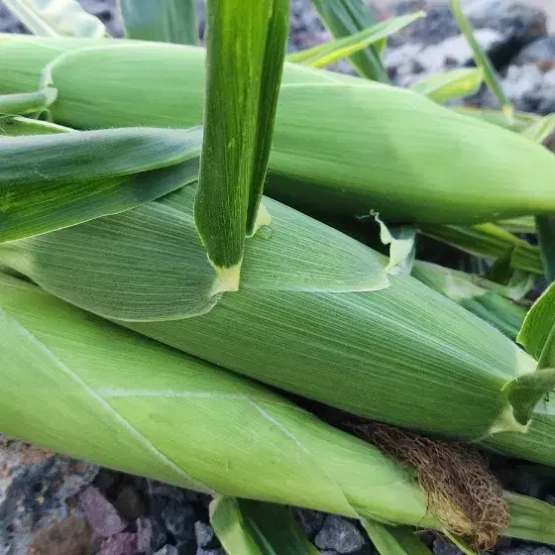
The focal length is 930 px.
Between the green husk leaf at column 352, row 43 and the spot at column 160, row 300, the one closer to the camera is the spot at column 160, row 300.
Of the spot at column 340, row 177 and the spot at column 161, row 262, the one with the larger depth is the spot at column 340, row 177.
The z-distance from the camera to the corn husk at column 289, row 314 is 32.2 centimeters.
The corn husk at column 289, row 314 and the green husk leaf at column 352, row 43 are 17.9 centimeters apart.
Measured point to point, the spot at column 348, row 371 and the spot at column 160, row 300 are 7.0 centimeters apart.
